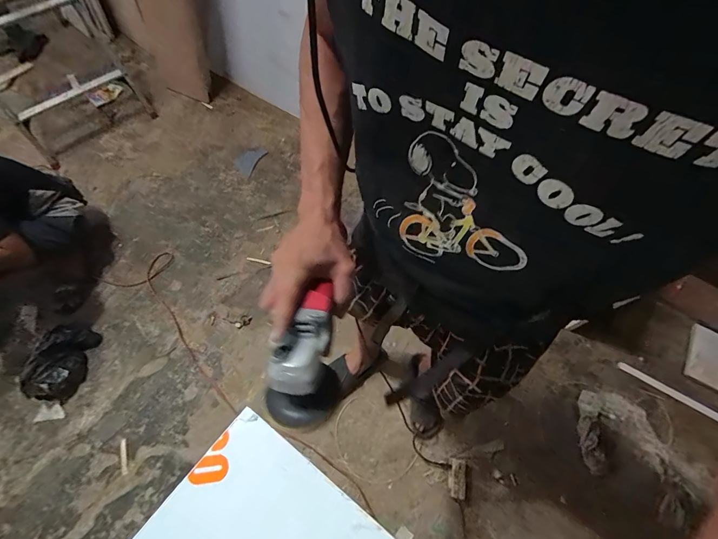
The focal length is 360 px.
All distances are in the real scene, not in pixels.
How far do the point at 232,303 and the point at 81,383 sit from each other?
0.579 m

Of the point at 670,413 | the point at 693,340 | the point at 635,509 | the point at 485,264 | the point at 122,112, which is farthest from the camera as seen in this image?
the point at 122,112

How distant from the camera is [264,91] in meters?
1.762

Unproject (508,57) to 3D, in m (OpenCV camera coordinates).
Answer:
(0.079, -0.112, 0.189)

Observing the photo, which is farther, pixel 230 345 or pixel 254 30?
pixel 254 30

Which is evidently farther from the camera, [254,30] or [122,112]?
[122,112]

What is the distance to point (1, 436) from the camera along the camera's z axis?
1.221 metres

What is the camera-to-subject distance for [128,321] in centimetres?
139.6

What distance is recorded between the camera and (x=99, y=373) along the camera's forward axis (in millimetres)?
1304

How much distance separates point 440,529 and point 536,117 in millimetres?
1276

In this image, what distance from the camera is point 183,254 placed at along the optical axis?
5.045ft

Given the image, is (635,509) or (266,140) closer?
(635,509)

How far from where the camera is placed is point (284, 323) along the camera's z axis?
357 millimetres

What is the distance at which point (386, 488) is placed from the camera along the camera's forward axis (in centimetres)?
115.2

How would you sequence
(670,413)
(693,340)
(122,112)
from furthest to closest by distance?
1. (122,112)
2. (693,340)
3. (670,413)

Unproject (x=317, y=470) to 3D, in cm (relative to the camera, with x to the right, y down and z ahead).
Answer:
(-4.6, 22.0, 39.1)

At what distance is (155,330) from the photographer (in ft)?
4.541

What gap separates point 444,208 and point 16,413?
1693mm

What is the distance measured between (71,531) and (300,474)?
1.203 metres

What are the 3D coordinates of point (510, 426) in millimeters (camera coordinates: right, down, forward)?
(537, 556, 1271)

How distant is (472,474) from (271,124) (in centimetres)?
176.2

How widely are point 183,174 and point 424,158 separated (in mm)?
1712

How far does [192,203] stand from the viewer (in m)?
1.648
